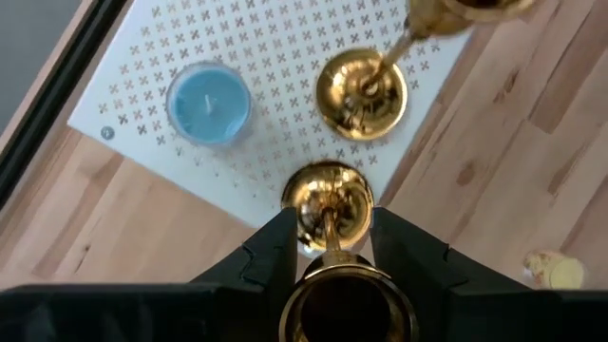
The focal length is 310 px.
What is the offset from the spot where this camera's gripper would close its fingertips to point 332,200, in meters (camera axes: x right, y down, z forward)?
(0.009, 0.001, 0.110)

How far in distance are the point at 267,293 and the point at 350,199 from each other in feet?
0.54

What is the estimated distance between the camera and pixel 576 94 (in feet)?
1.28

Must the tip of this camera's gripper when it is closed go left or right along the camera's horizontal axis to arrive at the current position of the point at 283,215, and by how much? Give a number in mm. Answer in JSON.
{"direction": "left", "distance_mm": 17}

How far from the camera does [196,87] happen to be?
189mm

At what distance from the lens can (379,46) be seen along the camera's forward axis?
0.23 metres

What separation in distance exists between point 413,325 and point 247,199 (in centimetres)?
17.2

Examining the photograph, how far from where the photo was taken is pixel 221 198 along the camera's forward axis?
9.01 inches

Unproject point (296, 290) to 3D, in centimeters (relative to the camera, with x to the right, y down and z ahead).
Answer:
(-0.2, 2.9, 7.6)

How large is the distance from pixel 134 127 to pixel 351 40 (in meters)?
0.17

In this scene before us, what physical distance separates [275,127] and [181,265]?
254mm

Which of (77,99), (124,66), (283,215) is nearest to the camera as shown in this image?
(283,215)

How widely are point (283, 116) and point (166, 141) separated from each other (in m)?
0.09

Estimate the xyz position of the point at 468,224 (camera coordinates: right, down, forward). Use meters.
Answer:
(0.209, 0.066, 0.393)

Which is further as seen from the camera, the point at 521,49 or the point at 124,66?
the point at 521,49

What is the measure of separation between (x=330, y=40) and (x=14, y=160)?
0.40m

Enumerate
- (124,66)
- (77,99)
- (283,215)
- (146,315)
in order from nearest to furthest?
1. (146,315)
2. (283,215)
3. (124,66)
4. (77,99)

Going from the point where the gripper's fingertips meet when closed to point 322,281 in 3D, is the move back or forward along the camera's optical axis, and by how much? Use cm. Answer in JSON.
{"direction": "back", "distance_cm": 3.3}

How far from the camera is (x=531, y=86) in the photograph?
0.39 m

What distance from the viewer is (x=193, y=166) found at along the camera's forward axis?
22.7cm

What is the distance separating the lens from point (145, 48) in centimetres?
22.3

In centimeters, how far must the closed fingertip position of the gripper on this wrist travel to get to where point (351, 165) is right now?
12.0

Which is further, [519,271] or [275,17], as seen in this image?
[519,271]

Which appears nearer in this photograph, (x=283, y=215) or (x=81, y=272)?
(x=283, y=215)

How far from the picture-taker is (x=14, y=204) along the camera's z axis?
1.229ft

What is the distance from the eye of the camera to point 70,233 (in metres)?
0.38

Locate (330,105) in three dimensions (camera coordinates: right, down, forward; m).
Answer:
(0.017, -0.048, 0.221)
